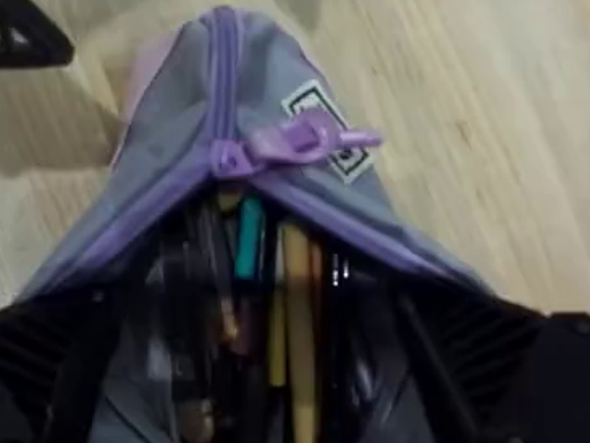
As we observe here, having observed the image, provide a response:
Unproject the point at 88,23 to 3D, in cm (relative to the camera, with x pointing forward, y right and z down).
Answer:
(26.3, -9.3, -8.9)

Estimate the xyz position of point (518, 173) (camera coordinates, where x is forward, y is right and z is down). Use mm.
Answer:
(286, 104, -22)

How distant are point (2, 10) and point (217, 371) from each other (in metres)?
0.145

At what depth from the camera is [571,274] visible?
284 mm

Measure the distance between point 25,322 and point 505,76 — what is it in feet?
0.780

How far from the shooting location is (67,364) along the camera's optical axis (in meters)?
0.158

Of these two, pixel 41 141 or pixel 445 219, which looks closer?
pixel 41 141

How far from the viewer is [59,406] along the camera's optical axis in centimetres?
14.6

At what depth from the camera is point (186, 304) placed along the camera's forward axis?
228 mm

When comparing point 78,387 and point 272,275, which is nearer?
point 78,387

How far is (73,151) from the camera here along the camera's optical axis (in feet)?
0.840

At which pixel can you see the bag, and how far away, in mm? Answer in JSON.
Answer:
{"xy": [198, 149], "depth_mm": 190}

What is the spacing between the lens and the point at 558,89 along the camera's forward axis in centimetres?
29.4

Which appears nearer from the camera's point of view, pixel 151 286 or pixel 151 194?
pixel 151 194

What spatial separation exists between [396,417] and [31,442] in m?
0.129

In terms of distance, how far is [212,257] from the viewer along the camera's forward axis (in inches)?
8.80

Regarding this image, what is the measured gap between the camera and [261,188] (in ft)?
0.649

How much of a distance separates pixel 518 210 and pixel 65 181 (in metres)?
0.207
